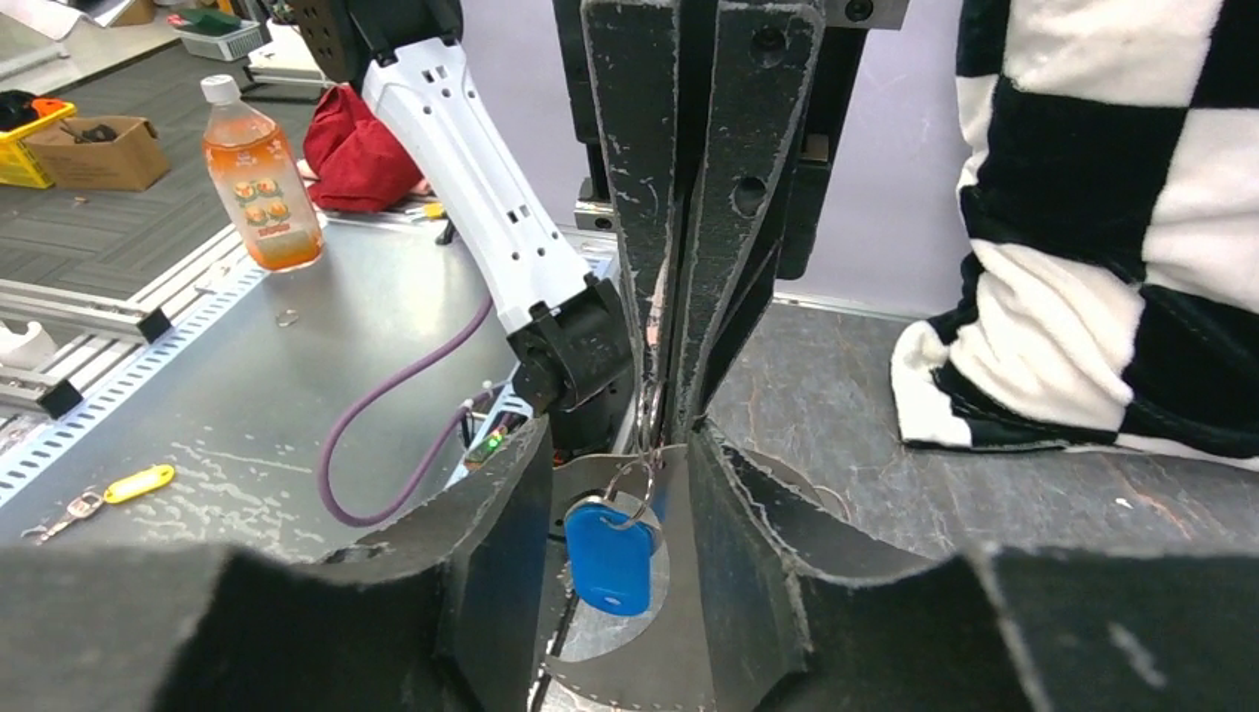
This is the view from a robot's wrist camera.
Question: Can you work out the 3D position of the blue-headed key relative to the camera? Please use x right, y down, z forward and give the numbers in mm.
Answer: (-4, 51, 164)

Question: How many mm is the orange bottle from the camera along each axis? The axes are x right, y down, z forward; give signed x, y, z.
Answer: (-373, -183, 651)

